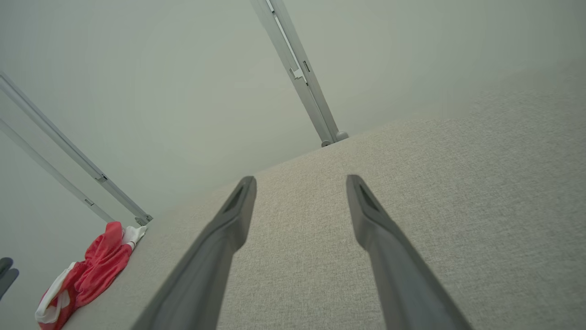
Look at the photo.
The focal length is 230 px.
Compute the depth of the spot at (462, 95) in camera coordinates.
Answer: About 40.0 centimetres from the camera.
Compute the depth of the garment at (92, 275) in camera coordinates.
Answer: About 43.6 centimetres from the camera.
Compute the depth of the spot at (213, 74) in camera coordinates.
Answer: About 73.5 centimetres from the camera.
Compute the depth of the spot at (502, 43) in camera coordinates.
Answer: About 59.0 centimetres from the camera.
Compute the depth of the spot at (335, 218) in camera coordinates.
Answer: About 28.8 centimetres from the camera.
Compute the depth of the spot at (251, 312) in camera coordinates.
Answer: About 24.2 centimetres from the camera.
